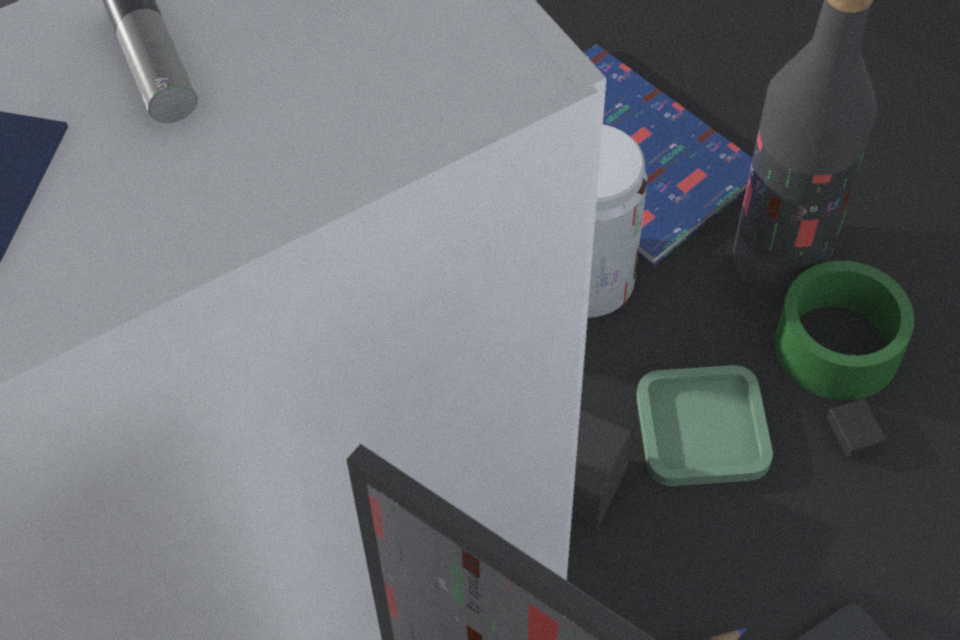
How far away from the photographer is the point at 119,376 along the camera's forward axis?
499 mm

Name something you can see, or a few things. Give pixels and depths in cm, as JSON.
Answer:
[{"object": "block", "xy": [856, 428], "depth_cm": 106.4}, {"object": "tray", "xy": [703, 425], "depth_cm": 108.1}]

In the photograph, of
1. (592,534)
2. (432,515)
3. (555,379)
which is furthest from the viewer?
(592,534)

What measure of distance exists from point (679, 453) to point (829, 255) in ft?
0.658

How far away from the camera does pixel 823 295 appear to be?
1127 mm

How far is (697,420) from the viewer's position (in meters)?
1.083

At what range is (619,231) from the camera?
104.9 centimetres

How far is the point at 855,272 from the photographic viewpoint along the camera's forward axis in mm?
1101

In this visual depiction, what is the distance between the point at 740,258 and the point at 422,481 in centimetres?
52.8

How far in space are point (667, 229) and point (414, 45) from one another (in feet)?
2.131

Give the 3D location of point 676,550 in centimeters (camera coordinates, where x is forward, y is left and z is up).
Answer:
(102.9, -13.9, -16.3)

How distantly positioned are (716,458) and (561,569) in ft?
0.744

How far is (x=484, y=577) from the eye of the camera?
0.512 metres

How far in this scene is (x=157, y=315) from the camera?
486 millimetres

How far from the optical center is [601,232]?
104.2cm

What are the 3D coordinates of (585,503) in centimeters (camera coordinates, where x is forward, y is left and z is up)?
(101.1, -7.3, -12.7)

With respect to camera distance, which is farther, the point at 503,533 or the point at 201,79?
the point at 503,533

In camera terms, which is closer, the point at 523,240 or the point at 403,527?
the point at 403,527
